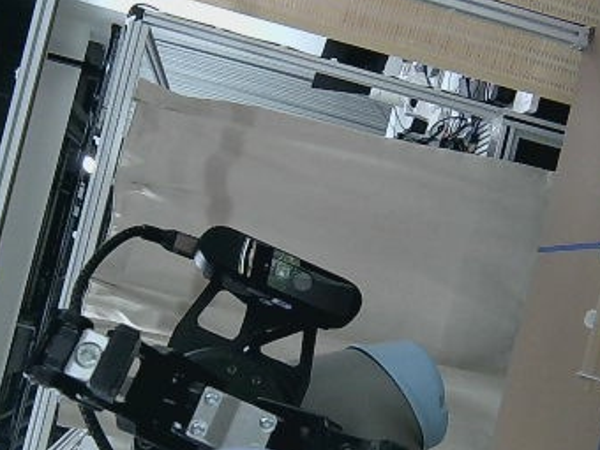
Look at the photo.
Of point (528, 182) and point (572, 127), which one is farther from the camera? point (528, 182)
Of point (502, 165) and point (530, 353), which one is farther from the camera? point (502, 165)
I want to know how far point (424, 292) is from the camera. Report lengths in m. 1.99
At what distance from the camera does point (401, 307) appear? Report lengths in m. 1.98
What distance separates point (145, 87) from the camera? Report lengths in m. 1.99
distance point (530, 353) and point (502, 165)
Report lengths in m. 0.77
Next, the distance between point (572, 127) and point (528, 182). Report lengths in m. 0.59
